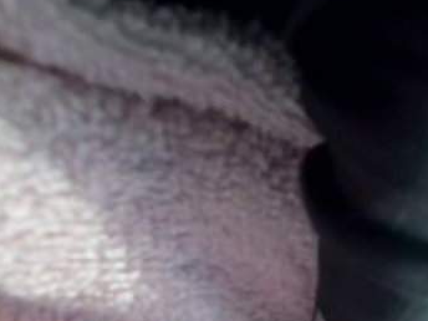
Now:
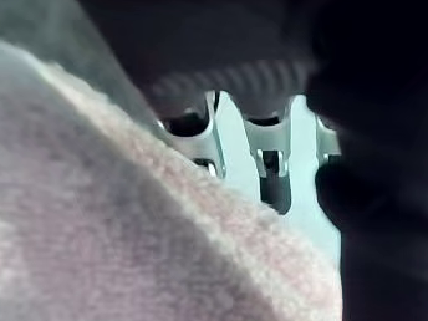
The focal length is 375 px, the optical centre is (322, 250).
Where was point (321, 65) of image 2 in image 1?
on the gripper
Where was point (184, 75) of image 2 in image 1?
moved
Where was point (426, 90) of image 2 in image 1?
on the gripper
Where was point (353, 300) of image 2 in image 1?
on the gripper
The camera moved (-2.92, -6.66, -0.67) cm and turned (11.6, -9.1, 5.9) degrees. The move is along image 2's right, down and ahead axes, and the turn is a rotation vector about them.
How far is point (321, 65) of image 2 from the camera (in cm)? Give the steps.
In image 1: it moves with the camera, so can't triangulate
Estimated depth ≈ 6.0 cm
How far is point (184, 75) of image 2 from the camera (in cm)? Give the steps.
In image 1: it moved, so can't triangulate
Estimated depth ≈ 7.9 cm
